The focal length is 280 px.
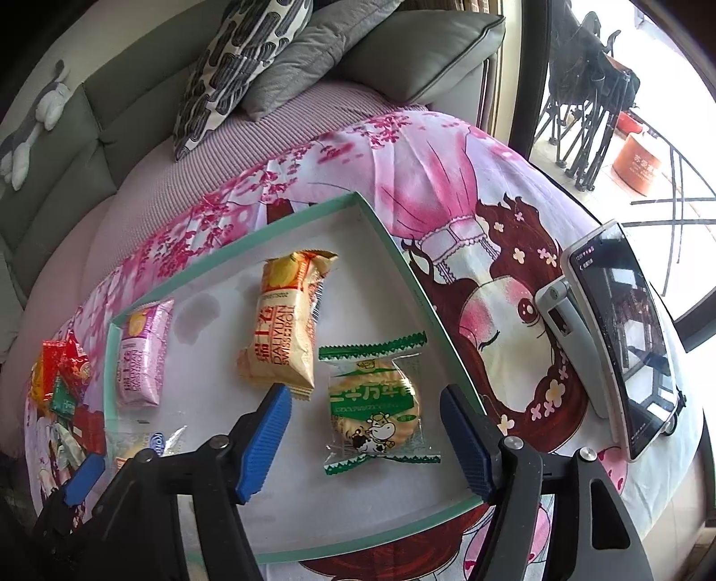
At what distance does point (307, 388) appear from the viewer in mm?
146

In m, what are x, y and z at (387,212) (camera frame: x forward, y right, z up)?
(0.234, 0.022, 0.092)

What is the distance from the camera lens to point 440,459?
139 mm

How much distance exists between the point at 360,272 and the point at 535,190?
0.688 feet

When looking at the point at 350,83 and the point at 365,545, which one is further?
the point at 350,83

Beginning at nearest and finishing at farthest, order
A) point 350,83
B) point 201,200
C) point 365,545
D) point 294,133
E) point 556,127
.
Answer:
point 365,545, point 201,200, point 294,133, point 350,83, point 556,127

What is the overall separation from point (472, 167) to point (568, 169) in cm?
111.2

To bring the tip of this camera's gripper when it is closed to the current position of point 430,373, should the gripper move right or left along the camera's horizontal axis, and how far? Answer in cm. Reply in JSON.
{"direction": "right", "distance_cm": 4.1}

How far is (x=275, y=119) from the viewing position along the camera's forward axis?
0.36 meters

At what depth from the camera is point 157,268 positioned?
0.878ft

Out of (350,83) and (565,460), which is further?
(350,83)

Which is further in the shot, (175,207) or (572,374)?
(175,207)

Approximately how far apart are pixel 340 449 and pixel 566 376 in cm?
15.9

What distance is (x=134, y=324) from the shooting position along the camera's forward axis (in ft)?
0.60

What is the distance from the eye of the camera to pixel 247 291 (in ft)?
0.72

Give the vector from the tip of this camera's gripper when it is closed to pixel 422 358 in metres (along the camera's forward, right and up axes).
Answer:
(0.035, 0.035, 0.010)

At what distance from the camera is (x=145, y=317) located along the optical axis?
0.19 meters

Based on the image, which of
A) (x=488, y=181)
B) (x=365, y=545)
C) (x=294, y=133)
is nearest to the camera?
(x=365, y=545)

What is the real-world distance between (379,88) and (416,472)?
554 mm

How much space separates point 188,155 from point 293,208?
33.6cm

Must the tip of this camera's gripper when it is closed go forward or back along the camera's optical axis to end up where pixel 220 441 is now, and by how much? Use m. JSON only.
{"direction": "back", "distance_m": 0.058}

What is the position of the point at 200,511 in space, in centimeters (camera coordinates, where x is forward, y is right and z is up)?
(4.4, -3.8, -4.6)

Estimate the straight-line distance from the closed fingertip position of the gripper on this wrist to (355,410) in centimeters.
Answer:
2.2

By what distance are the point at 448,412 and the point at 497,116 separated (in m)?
0.97

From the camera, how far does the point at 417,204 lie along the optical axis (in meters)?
0.23

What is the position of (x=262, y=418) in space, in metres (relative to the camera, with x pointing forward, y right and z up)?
(0.085, -0.035, -0.036)

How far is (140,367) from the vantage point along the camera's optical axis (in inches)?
6.61
